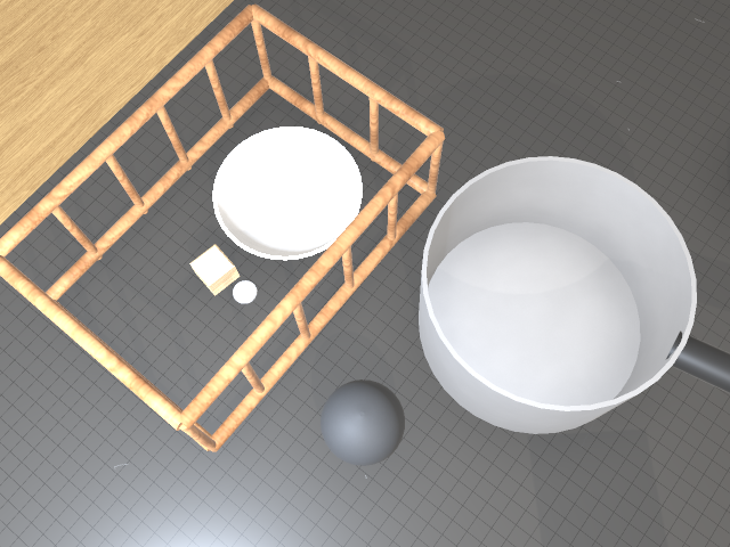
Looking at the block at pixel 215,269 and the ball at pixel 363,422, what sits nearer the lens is the ball.
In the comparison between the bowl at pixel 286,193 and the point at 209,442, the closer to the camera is the point at 209,442.
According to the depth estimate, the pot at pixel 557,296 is 563 mm from the camera.
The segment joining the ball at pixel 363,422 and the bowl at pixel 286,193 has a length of 207 mm.
